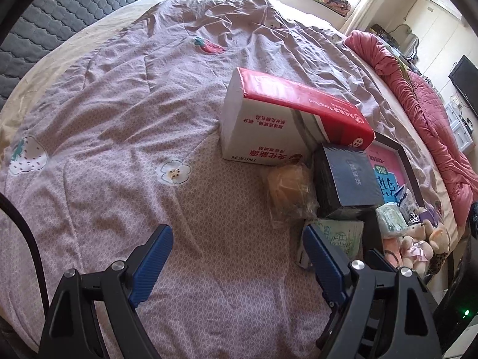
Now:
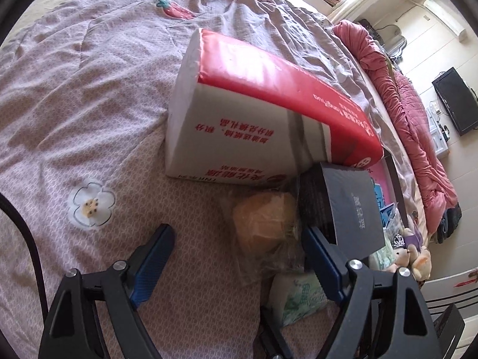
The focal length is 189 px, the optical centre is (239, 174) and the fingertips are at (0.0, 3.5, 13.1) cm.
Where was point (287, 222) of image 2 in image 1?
[302, 180]
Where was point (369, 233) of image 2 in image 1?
[366, 189]
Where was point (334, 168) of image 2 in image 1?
[334, 147]
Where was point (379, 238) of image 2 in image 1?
[377, 195]
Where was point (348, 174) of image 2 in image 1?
[344, 150]
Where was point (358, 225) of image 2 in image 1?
[354, 182]
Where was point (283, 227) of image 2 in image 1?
[299, 183]
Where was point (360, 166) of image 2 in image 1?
[355, 146]
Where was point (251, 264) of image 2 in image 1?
[280, 212]
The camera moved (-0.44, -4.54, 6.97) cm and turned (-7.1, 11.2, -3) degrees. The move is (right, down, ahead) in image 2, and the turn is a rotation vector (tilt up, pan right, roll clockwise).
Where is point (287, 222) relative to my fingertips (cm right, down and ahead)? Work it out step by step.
Match in image 1: (302, 180)
Lens distortion: small
With the camera's turn undone = (302, 180) rotated by (7.1, -11.2, 3) degrees = (263, 159)
Parallax in y = 159 - 222 = -63 px
Pixels from centre = 159 - 174 = -15 px
Depth = (focal length * move down - pixels from centre * move ahead) / parallax = (189 * (-4.54) - (-15) * 6.97) / (-63) = (-858.06 - (-104.55)) / (-63) = -753.51 / (-63) = 12.0 cm
Right of the camera: about 3.2 cm
Down from the camera: about 3.2 cm
Offset = (right, down, depth) - fingertips = (3.2, 3.2, 12.0) - (0.0, 3.5, 13.1) = (3.2, -0.3, -1.1) cm
Would closing now pinch that exact spot? maybe
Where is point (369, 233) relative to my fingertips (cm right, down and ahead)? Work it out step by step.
Match in image 1: (366, 189)
Lens distortion: too large to triangulate
Depth by eye: about 11.7 cm
Right of the camera: about 10.2 cm
Down from the camera: about 4.6 cm
Offset = (right, down, depth) - fingertips = (10.2, 4.6, 11.7) - (0.0, 3.5, 13.1) = (10.2, 1.1, -1.4) cm
Would closing now pinch that exact spot? no
